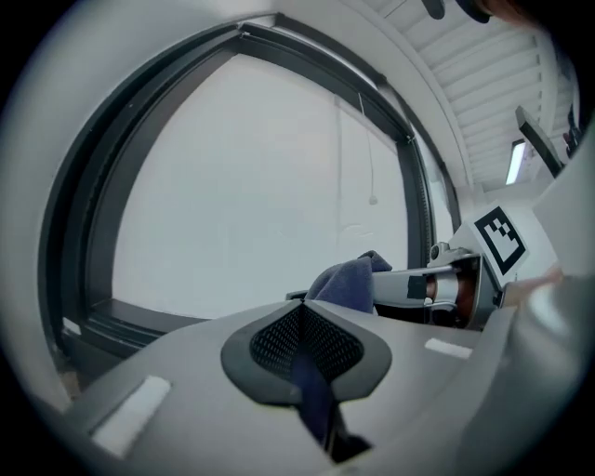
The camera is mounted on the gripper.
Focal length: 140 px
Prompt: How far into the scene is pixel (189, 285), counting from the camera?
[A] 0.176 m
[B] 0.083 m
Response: [A]

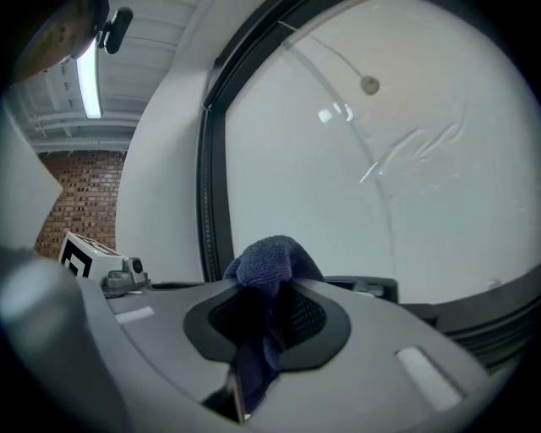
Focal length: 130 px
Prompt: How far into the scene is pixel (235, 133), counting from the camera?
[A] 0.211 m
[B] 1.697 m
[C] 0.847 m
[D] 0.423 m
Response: [D]

